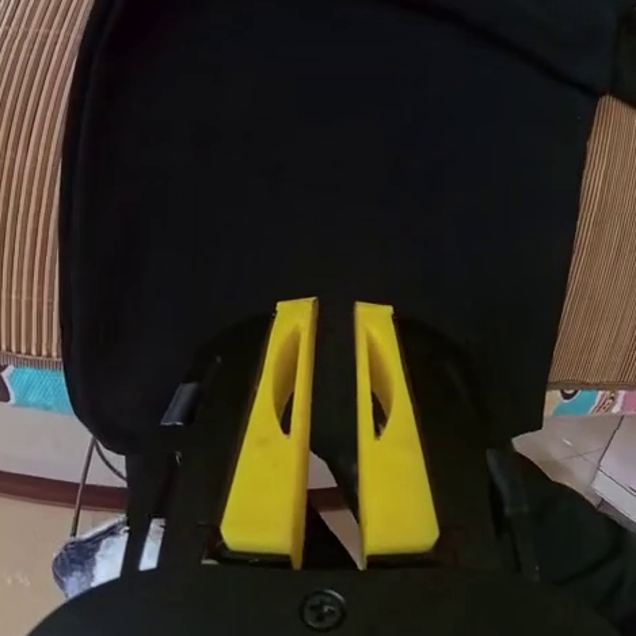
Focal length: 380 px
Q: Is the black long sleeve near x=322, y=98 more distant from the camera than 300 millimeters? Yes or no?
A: No
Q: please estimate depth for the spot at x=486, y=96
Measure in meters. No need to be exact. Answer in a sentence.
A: From the viewpoint of this photo, the spot at x=486, y=96 is 0.23 meters away.
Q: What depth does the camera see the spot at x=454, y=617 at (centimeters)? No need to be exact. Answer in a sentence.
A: In this image, the depth of the spot at x=454, y=617 is roughly 4 centimeters.
